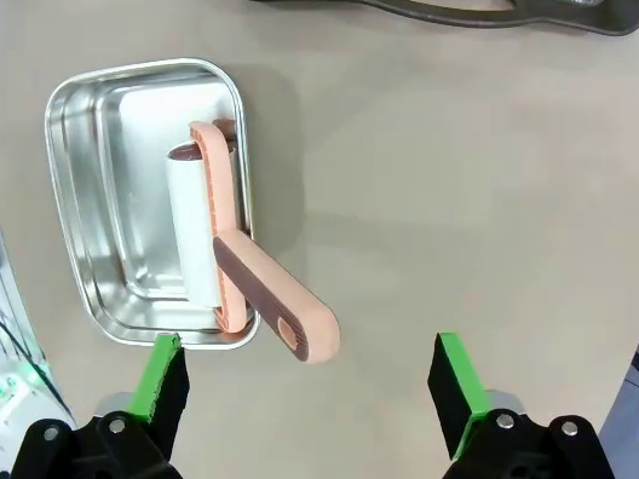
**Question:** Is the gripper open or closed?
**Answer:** The gripper is open, with its two fingers spread apart.

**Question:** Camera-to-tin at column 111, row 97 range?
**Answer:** I'd estimate 26.7 cm.

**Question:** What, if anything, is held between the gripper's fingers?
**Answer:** Nothing is held between the gripper's fingers.

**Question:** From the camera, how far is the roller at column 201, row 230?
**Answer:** About 25.8 cm from the camera.

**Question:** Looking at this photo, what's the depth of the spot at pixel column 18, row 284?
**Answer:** I'd estimate 33.5 cm.

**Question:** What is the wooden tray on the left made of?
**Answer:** It's metal, not wood.

